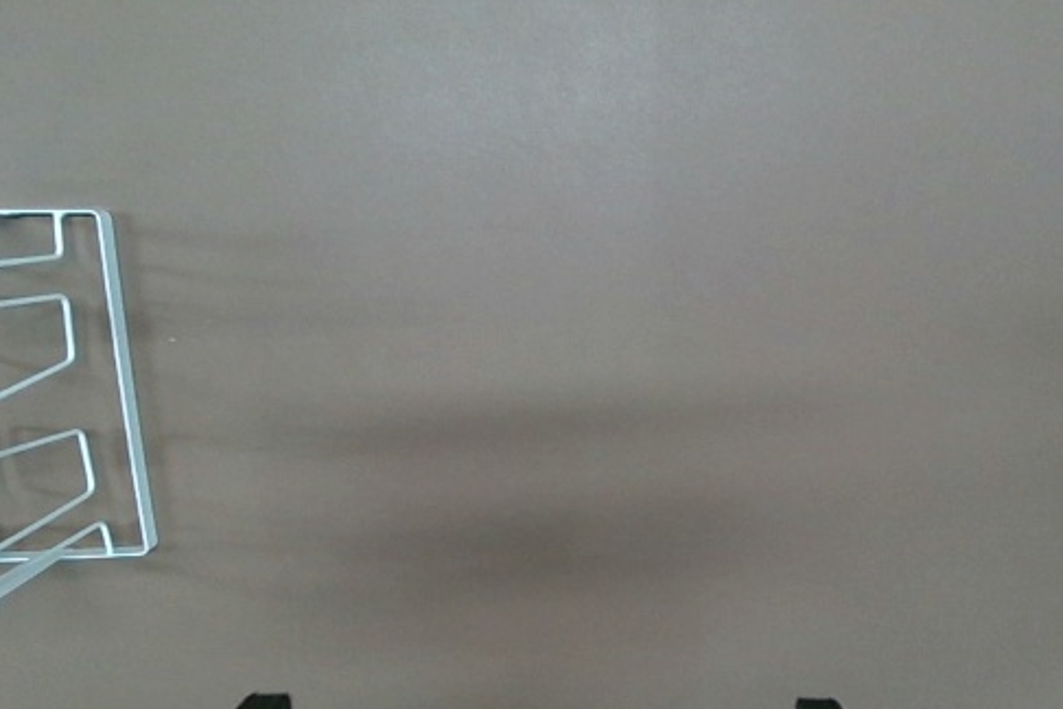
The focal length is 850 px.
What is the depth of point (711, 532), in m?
0.580
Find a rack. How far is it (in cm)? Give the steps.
Position in the image: (25, 394)
Edges: (26, 208), (26, 580)
Apparent size = 580 - 208 = 372 px
Real size ~ 23.7 cm
Distance = focal length * real size / apparent size = 850 * 23.7 / 372 = 54.2 cm
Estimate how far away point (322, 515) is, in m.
0.569
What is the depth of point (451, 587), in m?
0.583
